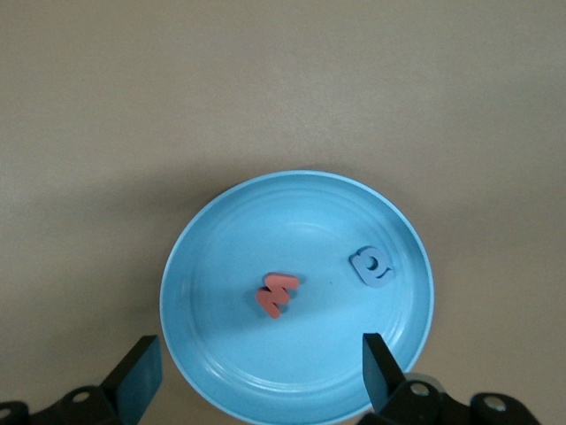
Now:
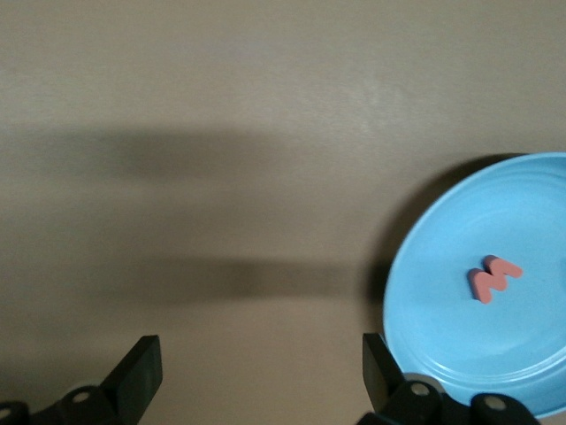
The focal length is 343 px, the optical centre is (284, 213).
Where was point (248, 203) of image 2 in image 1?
[38, 280]
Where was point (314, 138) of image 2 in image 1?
[74, 212]
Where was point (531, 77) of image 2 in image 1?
[246, 110]
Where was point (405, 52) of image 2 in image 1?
[126, 120]
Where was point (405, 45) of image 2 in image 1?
[124, 115]
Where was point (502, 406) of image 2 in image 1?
on the gripper
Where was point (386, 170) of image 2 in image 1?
[147, 222]
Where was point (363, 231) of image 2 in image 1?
[148, 279]
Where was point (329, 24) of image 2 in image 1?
[52, 116]
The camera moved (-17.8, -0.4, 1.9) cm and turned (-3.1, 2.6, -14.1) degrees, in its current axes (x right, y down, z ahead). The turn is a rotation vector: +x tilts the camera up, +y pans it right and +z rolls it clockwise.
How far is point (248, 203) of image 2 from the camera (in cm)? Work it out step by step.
Match in image 1: (38, 280)
Lens distortion: small
With the camera's turn undone = (38, 280) rotated by (3.1, -2.6, 14.1) degrees = (8, 198)
Parallax in x = 8 - 248 = -240 px
Pixels from centre = 8 - 284 = -276 px
Depth = (focal length · move right - pixels from centre · move ahead) / parallax = (343 · (-17.8) - (-276) · 1.9) / (-240) = (-6105.4 - (-524.4)) / (-240) = -5581 / (-240) = 23.3 cm
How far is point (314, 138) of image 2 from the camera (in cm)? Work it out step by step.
Match in image 1: (74, 212)
Lens distortion: small
With the camera's turn undone = (74, 212) rotated by (3.1, -2.6, 14.1) degrees = (60, 138)
Parallax in x = 60 - 314 = -254 px
Pixels from centre = 60 - 284 = -224 px
Depth = (focal length · move right - pixels from centre · move ahead) / parallax = (343 · (-17.8) - (-224) · 1.9) / (-254) = (-6105.4 - (-425.6)) / (-254) = -5679.8 / (-254) = 22.4 cm
